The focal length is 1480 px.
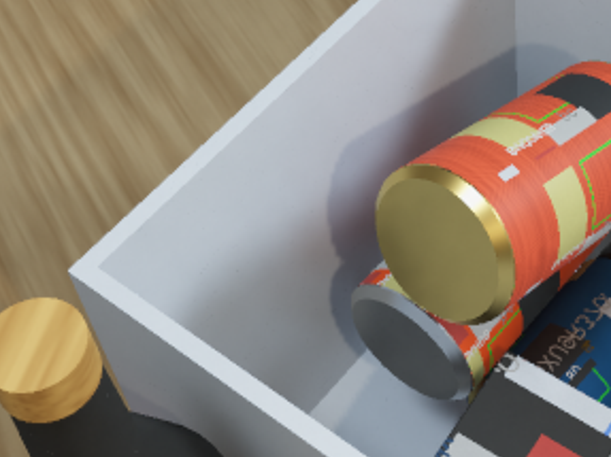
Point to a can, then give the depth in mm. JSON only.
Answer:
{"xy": [522, 192], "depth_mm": 535}

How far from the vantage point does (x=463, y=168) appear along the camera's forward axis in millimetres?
533

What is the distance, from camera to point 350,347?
0.730 m

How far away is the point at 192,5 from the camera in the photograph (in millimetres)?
909

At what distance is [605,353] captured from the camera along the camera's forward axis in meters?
0.635

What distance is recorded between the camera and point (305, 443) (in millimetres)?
481
